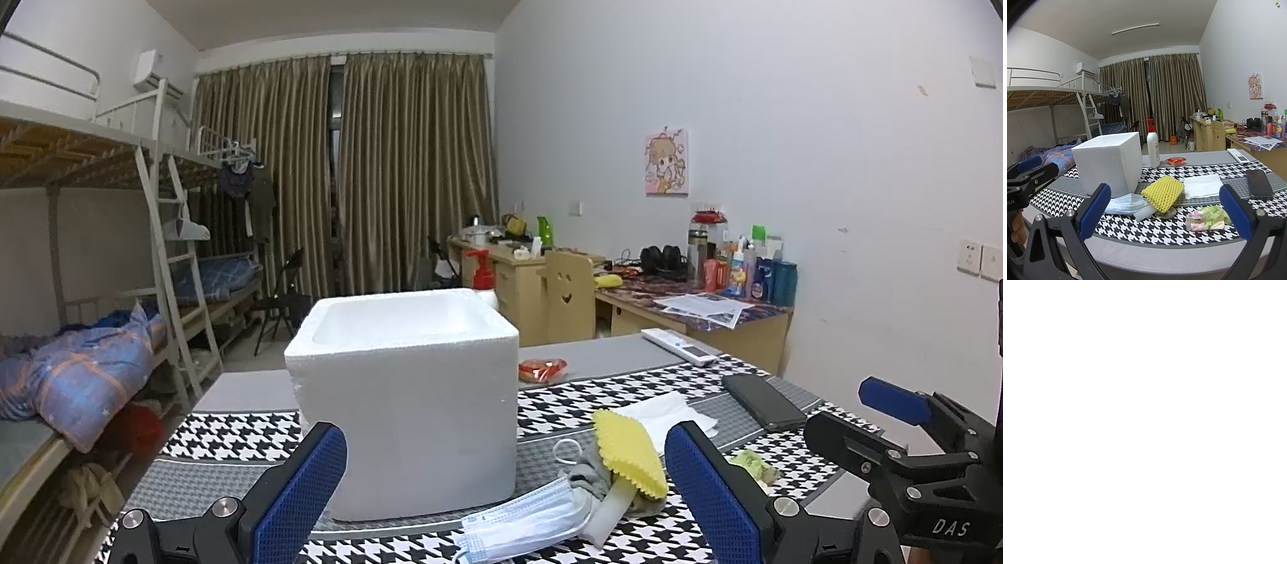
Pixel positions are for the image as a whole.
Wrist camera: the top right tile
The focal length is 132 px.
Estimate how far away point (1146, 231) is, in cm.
23.3
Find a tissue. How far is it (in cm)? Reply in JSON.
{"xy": [1202, 185], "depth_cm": 37.6}
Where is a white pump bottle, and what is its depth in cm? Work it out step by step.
Position in the image: (1153, 148)
Edges: (1149, 118), (1156, 167)
Span in the image = √((1156 - 1149)² + (167 - 118)²) = 49 px
Physical span ≈ 19.9 cm
Depth = focal length · physical span / span in the image = 132 · 19.9 / 49 = 53.6 cm
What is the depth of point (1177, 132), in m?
3.80
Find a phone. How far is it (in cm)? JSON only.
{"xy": [1259, 183], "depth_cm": 31.6}
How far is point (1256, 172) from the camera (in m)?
0.38
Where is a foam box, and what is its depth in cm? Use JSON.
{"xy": [1110, 163], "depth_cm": 31.3}
